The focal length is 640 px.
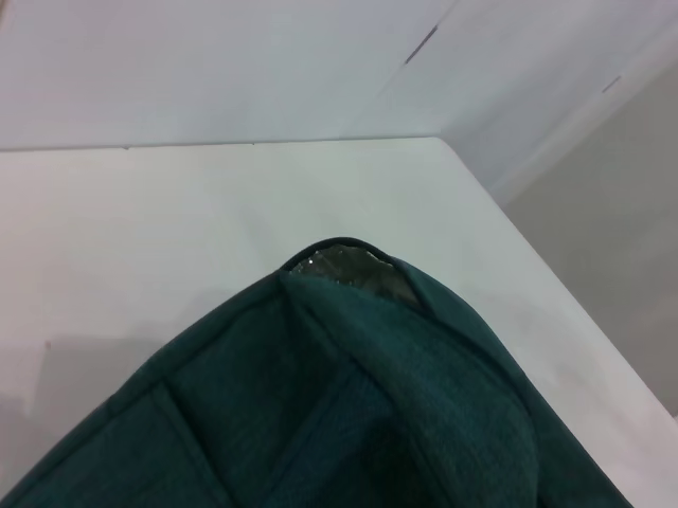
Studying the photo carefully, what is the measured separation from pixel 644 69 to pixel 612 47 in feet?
0.968

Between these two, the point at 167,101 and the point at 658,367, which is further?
the point at 658,367

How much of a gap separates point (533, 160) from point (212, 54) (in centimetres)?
96.8

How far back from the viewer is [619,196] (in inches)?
54.12

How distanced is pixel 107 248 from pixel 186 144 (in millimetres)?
134

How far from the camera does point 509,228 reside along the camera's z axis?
0.798 meters

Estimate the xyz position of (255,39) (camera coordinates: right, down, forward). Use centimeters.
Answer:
(-5.0, -14.4, 42.9)

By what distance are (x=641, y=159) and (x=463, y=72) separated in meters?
0.825

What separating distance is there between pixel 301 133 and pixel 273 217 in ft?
0.367

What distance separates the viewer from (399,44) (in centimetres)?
54.7

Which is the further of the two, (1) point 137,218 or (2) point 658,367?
(2) point 658,367

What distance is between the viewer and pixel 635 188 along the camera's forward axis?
1357 mm

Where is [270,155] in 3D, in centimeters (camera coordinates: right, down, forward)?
(-5.4, -9.0, 56.8)

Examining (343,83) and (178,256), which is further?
(343,83)

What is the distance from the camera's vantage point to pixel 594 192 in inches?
54.88

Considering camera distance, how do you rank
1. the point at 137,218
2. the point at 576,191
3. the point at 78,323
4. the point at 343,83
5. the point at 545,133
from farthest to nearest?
1. the point at 576,191
2. the point at 545,133
3. the point at 343,83
4. the point at 137,218
5. the point at 78,323

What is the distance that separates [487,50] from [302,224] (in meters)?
0.289

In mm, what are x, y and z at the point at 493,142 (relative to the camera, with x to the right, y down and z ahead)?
(246, -175, 989)

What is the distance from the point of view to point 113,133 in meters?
0.435

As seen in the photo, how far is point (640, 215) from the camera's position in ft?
4.483

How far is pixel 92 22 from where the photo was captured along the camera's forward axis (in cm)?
33.9

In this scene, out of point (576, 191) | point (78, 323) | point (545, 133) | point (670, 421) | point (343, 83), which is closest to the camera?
point (78, 323)

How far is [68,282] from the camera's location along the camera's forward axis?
14.33 inches
